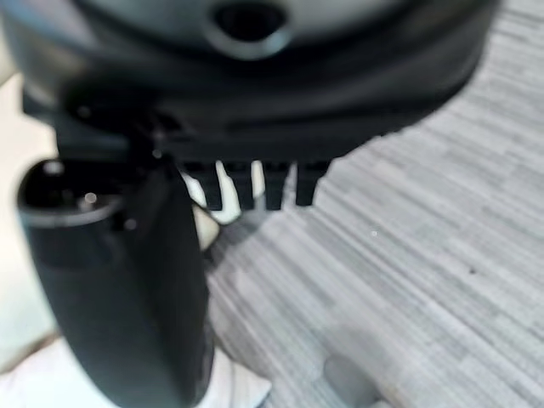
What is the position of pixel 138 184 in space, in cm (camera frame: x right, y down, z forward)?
(-3.8, -0.8, 7.4)

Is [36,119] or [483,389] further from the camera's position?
[483,389]

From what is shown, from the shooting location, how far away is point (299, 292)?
24.87 inches

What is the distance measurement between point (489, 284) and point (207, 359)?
63.9cm

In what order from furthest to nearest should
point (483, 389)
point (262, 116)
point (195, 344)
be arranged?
point (483, 389), point (195, 344), point (262, 116)

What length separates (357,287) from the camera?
0.60 metres

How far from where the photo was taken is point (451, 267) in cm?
56.4

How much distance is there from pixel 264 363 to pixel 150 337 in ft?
1.93

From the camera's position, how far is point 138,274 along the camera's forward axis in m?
0.08

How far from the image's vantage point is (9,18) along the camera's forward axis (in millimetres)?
45

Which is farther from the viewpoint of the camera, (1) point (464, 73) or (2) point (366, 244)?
(2) point (366, 244)

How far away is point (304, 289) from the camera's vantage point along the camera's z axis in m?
0.63

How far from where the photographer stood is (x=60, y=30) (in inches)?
1.80

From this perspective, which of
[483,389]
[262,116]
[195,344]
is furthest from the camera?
[483,389]

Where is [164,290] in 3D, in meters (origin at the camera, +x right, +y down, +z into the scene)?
(-0.037, 0.027, 0.088)

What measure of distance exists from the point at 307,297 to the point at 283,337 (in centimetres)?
10.8

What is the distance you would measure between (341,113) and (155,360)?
0.10 metres

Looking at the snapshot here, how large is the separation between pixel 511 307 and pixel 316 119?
26.91 inches

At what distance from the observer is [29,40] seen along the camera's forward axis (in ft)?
0.16

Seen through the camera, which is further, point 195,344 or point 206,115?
point 195,344

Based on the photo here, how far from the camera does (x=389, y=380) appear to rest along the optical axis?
1.724 feet

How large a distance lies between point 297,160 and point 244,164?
0.03 m

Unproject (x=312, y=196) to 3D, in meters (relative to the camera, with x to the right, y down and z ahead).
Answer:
(0.022, -0.008, 0.134)
